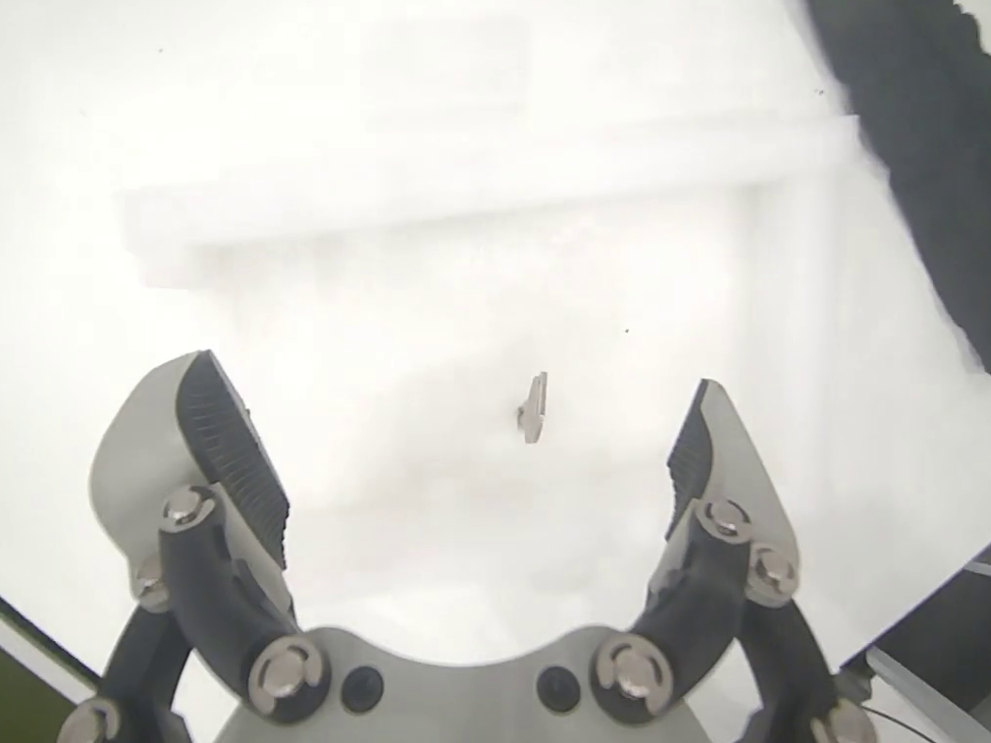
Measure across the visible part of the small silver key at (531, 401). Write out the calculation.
Actual span ≈ 2.9 cm
Opposite edges: (527, 442), (534, 376)
Span in pixels = √((534 - 527)² + (442 - 376)²) = 66 px
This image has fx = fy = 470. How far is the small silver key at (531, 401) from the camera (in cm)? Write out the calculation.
Depth = focal length · actual span / span in pixels = 470 · 2.9 / 66 = 20.7 cm
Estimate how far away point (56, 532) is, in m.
0.207
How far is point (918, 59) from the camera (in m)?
0.173
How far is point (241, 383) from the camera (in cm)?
19.6
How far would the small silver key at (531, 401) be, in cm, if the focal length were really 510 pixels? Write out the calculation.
Depth = focal length · actual span / span in pixels = 510 · 2.9 / 66 = 22.4 cm
